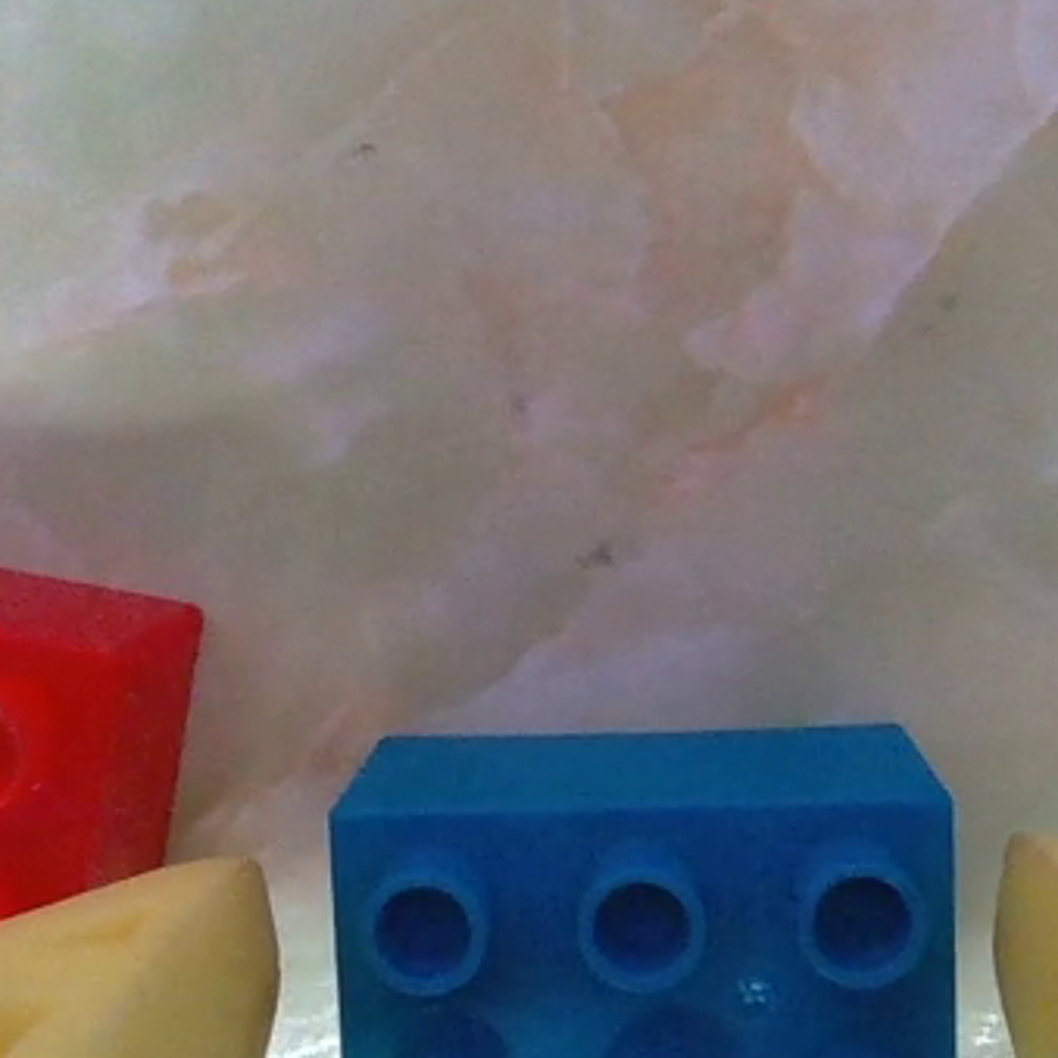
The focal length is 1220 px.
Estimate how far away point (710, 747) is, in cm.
10.6
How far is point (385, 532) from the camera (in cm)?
11.1
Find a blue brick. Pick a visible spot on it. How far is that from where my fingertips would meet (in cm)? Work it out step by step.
Where the fingertips would meet: at (634, 905), depth ~ 9.3 cm
Blue brick: at (641, 956), depth ~ 9.0 cm
Ahead = object depth - fingertip depth = 9.0 - 9.3 = -0.3 cm
Right of the fingertips ~ 0.0 cm
Down from the fingertips ~ 0.3 cm
Distance = sqrt(ahead**2 + right**2 + down**2) = sqrt((-0.3)**2 + 0.0**2 + 0.3**2) = 0.4 cm
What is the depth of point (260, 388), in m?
0.110
